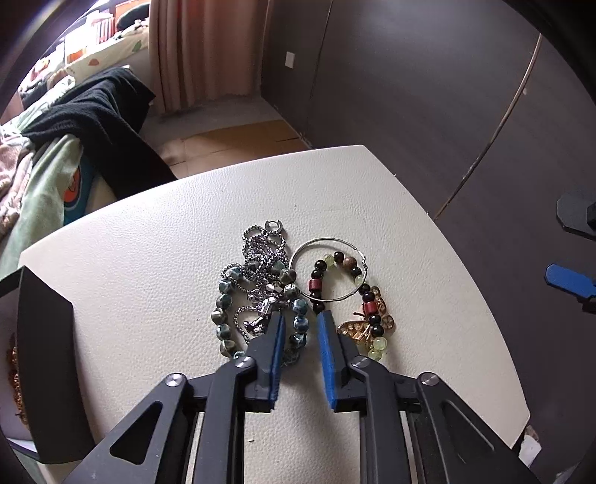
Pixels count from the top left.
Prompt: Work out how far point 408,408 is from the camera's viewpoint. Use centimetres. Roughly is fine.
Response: around 6cm

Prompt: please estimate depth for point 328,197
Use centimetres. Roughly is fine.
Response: around 19cm

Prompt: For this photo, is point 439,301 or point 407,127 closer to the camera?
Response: point 439,301

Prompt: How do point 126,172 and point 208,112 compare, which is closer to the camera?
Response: point 126,172

